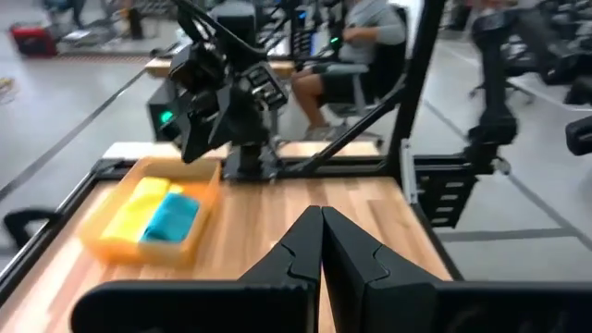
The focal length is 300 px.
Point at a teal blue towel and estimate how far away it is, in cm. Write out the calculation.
Pixel: (171, 222)
Edges: (154, 214), (189, 230)
Apparent span = sqrt((189 - 154)**2 + (230 - 214)**2) = 38 px
Real span ~ 6.6 cm
Distance from the camera = focal length * real span / apparent span = 300 * 6.6 / 38 = 52.1 cm
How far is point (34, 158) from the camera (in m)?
2.473
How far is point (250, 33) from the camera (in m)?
0.430
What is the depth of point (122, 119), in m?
3.126
